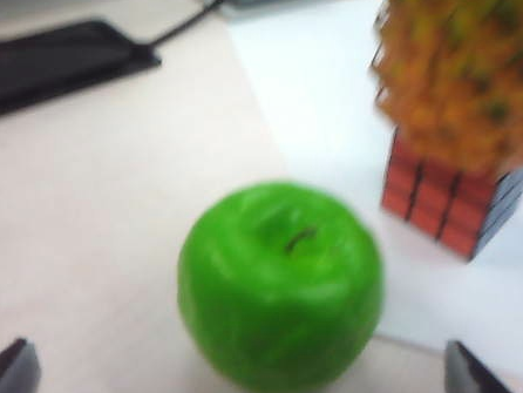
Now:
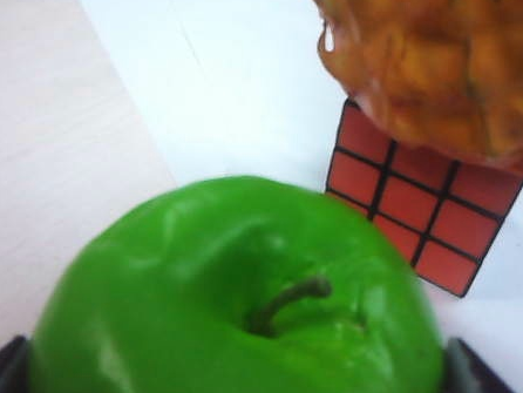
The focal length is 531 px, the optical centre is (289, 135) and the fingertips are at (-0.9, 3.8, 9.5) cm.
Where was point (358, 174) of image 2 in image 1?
[403, 175]
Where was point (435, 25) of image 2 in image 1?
[428, 96]
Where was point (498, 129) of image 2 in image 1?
[467, 152]
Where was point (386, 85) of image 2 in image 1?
[408, 125]
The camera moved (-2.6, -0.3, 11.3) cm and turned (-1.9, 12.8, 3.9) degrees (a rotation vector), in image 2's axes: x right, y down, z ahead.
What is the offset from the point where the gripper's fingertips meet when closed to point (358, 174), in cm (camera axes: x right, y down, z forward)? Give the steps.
Match in image 1: (403, 175)
Lens distortion: small
Corrected for the turn = (403, 175) rotated by (1.9, -12.8, -3.9) degrees = (284, 153)
Shift in x = 284 − 358 = -74 px
Pixels from centre = 284 − 289 = -5 px
Depth = (focal length × move right − pixels from centre × move ahead) / shift = (531 × (-2.6) − (-5) × 11.3) / (-74) = (-1380.6 − (-56.5)) / (-74) = -1324.1 / (-74) = 17.9 cm
Right of the camera = (x − centre x) × depth / focal length = (358 − 289) × 17.9 / 531 = 2.3 cm
Down from the camera = (y − centre y) × depth / focal length = (174 − 135) × 17.9 / 531 = 1.3 cm
From the fingertips = (right, down, depth) − fingertips = (2.3, 1.3, 17.9) − (-0.9, 3.8, 9.5) = (3.2, -2.5, 8.4) cm
Would closing now pinch that exact spot? no
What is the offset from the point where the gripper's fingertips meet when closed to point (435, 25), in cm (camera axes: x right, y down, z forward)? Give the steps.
Match in image 1: (428, 96)
Lens distortion: small
Corrected for the turn = (428, 96) rotated by (1.9, -12.8, -3.9) degrees = (303, 75)
Shift in x = 303 − 435 = -132 px
Pixels from centre = 303 − 289 = 14 px
Depth = (focal length × move right − pixels from centre × move ahead) / shift = (531 × (-2.6) − 14 × 11.3) / (-132) = (-1380.6 − 158.2) / (-132) = -1538.8 / (-132) = 11.7 cm
Right of the camera = (x − centre x) × depth / focal length = (435 − 289) × 11.7 / 531 = 3.2 cm
Down from the camera = (y − centre y) × depth / focal length = (25 − 135) × 11.7 / 531 = -2.4 cm
From the fingertips = (right, down, depth) − fingertips = (3.2, -2.4, 11.7) − (-0.9, 3.8, 9.5) = (4.1, -6.2, 2.2) cm
Would closing now pinch that exact spot? no
